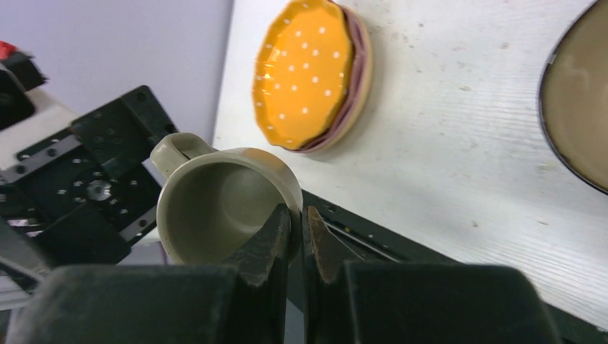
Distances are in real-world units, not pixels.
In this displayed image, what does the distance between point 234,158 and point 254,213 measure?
0.047 metres

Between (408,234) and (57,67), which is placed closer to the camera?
(408,234)

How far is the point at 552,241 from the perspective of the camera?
0.750 feet

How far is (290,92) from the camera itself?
429mm

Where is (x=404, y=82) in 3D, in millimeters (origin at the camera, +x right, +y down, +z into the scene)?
(113, -97, 341)

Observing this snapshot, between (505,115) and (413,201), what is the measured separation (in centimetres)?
11.6

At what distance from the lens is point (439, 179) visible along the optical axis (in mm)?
302

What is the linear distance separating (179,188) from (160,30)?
660 millimetres

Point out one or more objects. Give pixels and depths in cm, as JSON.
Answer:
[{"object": "cup", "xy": [226, 204], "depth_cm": 17.0}, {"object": "pink plate", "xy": [356, 79], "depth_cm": 34.6}]

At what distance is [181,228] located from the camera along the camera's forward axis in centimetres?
15.1

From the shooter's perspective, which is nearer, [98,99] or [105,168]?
[105,168]

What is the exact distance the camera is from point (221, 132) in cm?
73.6

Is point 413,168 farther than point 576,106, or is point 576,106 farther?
point 413,168

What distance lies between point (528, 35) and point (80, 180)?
0.365 m

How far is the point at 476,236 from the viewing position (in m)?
0.271

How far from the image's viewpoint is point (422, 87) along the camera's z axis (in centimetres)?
32.3

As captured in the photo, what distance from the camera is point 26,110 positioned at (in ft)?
0.687

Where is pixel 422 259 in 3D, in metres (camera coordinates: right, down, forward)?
(0.122, 0.089, 0.313)
